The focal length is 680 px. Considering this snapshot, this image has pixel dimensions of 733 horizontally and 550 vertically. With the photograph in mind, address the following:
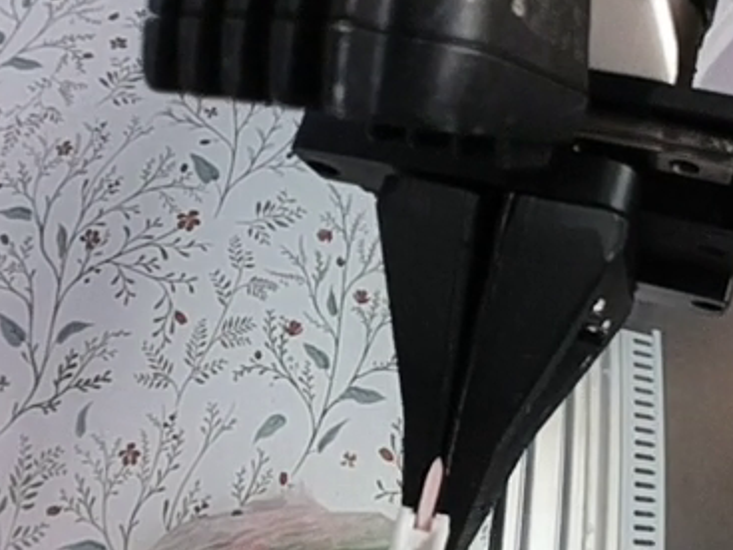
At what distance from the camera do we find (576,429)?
1.548ft

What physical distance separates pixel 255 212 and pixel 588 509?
32.9 cm

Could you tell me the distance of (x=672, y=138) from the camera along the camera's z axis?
11.2cm

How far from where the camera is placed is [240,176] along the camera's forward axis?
1.733 ft

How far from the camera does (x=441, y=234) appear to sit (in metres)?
0.122

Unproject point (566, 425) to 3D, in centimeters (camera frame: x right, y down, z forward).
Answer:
(14.4, 11.1, 47.2)

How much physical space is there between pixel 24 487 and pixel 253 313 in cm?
19.8

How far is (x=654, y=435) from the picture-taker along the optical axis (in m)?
0.480

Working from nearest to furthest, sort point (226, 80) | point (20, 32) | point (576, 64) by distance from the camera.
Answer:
point (226, 80)
point (576, 64)
point (20, 32)

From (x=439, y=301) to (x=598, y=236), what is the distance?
3.1 centimetres

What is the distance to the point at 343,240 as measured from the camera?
0.518 m

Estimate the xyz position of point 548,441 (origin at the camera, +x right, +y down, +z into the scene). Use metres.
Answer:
(0.128, 0.120, 0.464)

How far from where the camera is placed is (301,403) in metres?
0.448

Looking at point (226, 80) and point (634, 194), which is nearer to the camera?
point (226, 80)

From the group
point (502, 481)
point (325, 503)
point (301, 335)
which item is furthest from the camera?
point (301, 335)

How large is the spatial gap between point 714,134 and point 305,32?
90mm

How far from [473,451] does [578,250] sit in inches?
1.66

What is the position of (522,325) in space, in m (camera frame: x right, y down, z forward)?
(0.027, 0.009, 0.116)

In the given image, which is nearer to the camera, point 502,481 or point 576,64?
point 576,64

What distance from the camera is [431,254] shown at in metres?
0.123

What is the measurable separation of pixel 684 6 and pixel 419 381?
99 mm

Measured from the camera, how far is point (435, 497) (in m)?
0.123

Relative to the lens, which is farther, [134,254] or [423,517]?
[134,254]
